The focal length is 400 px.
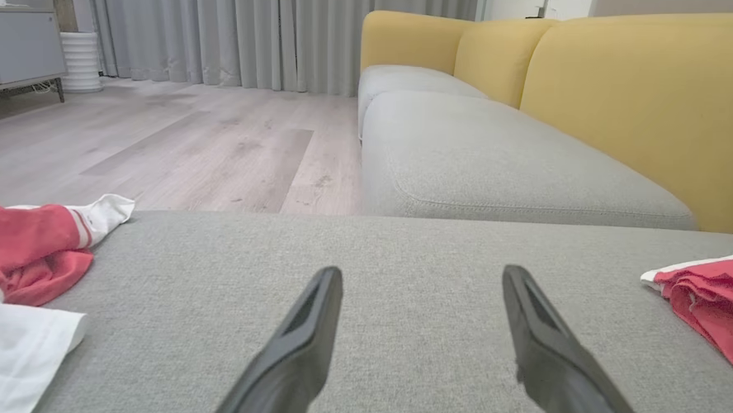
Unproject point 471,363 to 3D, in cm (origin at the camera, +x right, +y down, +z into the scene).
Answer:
(6.1, 9.1, 22.1)

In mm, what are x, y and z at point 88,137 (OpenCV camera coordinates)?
(-1228, -301, 1977)

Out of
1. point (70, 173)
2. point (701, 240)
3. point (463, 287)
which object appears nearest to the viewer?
point (463, 287)

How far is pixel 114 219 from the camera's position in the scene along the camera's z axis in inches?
16.03

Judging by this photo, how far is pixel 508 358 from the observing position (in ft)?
0.735

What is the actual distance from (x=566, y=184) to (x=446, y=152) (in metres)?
0.218

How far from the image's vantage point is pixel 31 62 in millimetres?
2315

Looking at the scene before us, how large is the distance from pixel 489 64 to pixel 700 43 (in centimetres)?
129.4

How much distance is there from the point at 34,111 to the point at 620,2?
9.475 feet

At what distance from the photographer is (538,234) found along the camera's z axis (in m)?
0.404

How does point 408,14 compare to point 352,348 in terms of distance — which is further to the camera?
point 408,14

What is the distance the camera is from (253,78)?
11.870 feet

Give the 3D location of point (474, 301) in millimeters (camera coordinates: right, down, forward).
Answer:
(77, 68, 275)

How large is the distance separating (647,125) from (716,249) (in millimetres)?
564

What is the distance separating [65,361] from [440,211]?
461 millimetres

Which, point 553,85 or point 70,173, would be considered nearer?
point 553,85

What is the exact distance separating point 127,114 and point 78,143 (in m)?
0.607

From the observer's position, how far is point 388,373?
0.216m

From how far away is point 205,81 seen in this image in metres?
3.618

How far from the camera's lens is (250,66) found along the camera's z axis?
358.7cm

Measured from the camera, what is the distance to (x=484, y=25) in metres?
2.259

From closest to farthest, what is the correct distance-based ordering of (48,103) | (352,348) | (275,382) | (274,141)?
(275,382), (352,348), (274,141), (48,103)

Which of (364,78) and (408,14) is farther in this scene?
(408,14)
